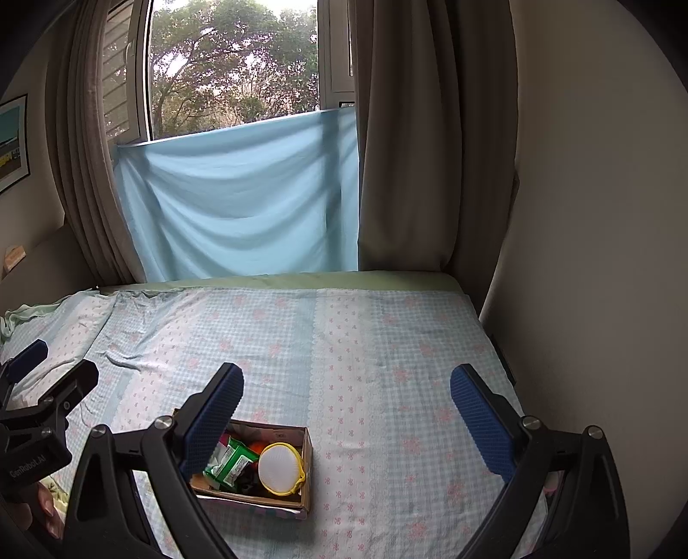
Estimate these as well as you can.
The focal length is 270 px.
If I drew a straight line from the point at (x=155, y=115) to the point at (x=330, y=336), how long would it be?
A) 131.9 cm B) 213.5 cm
A
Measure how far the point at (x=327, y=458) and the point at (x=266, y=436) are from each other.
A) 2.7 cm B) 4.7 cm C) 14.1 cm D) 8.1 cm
C
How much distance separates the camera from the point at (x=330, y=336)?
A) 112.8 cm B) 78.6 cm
B
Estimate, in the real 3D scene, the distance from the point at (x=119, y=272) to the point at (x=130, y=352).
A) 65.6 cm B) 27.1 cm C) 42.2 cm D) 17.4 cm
A
